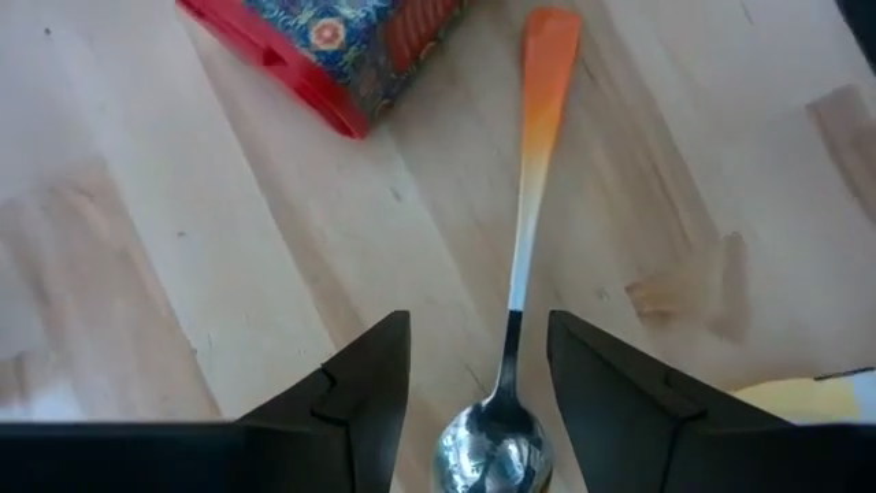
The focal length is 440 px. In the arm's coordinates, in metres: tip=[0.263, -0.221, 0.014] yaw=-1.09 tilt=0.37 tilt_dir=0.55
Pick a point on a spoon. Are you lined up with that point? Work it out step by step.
Spoon: pixel (520, 274)
Where the gripper would land: (477, 313)
Gap right in the image ≈ 0.012 m
Gap up in the image ≈ 0.013 m
Image right, in the arm's axes = (cos(yaw), sin(yaw)) = (cos(-1.09), sin(-1.09)) = (0.462, -0.887)
Image up, in the arm's axes = (-sin(yaw), cos(yaw)) = (0.887, 0.462)
Move = gap right × image right + gap up × image up = 0.012 × (0.462, -0.887) + 0.013 × (0.887, 0.462) = (0.017, -0.005) m
Goal = tip + move = (0.263, -0.221) + (0.017, -0.005) = (0.280, -0.226) m
Distance to move = √(0.017² + (-0.005)²) = 0.018 m
Lined up (within 0.02 m)? 0.018 < 0.02, so yes
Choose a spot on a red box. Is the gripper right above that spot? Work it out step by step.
Red box: pixel (348, 49)
Where the gripper would land: (477, 313)
Gap right in the image ≈ -0.030 m
Gap up in the image ≈ 0.064 m
Image right, in the arm's axes = (cos(yaw), sin(yaw)) = (cos(-1.09), sin(-1.09)) = (0.462, -0.887)
Image up, in the arm's axes = (-sin(yaw), cos(yaw)) = (0.887, 0.462)
Move = gap right × image right + gap up × image up = -0.030 × (0.462, -0.887) + 0.064 × (0.887, 0.462) = (0.043, 0.056) m
Goal = tip + move = (0.263, -0.221) + (0.043, 0.056) = (0.306, -0.165) m
Distance to move = √(0.043² + 0.056²) = 0.071 m
Lined up (within 0.02 m)? 0.071 ≥ 0.02, so no
